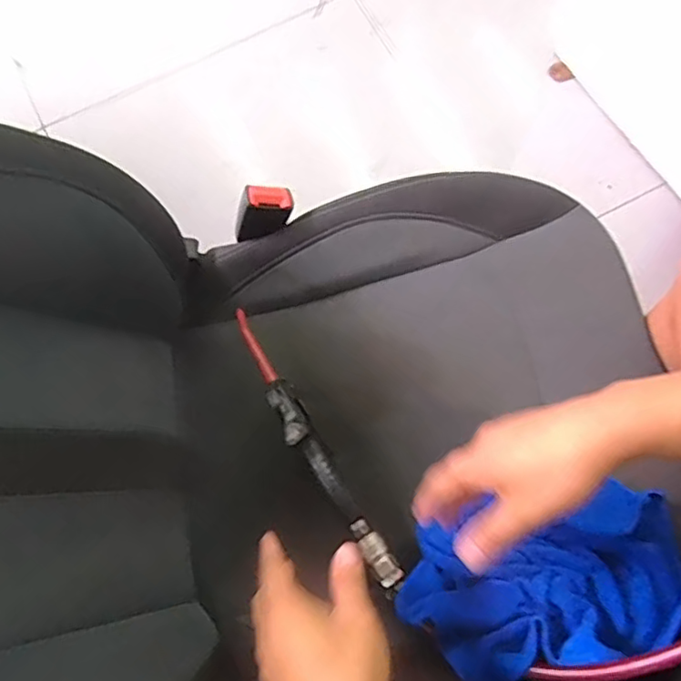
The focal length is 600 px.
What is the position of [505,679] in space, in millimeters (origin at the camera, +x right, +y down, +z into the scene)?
(129, 265, 455)

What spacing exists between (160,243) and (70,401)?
0.165 m

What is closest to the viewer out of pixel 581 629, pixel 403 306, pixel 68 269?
pixel 581 629

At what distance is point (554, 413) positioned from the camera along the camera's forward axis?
395mm

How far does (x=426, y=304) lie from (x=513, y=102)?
2.414 ft

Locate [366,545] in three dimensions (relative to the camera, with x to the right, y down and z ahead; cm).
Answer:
(2.3, 18.2, 52.6)

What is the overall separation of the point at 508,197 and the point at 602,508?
0.317 meters

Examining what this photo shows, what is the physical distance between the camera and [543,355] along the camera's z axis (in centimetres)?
56.8

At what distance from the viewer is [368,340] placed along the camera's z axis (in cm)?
61.3

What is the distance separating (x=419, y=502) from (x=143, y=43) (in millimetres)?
1086

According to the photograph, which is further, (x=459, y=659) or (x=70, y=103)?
(x=70, y=103)

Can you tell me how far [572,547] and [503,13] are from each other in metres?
0.974

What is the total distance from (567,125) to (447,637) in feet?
3.124

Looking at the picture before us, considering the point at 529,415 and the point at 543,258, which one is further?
the point at 543,258

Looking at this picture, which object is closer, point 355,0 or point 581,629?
point 581,629

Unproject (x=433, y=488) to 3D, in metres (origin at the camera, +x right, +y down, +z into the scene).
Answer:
(0.069, 0.109, 0.438)

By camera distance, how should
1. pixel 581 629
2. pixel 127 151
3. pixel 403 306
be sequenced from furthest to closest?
pixel 127 151, pixel 403 306, pixel 581 629

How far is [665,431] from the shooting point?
345mm

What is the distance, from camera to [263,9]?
118.7cm

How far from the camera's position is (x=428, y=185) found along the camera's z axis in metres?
0.613

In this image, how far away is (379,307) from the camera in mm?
613

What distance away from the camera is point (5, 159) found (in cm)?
47.8

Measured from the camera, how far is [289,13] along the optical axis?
118.5 centimetres
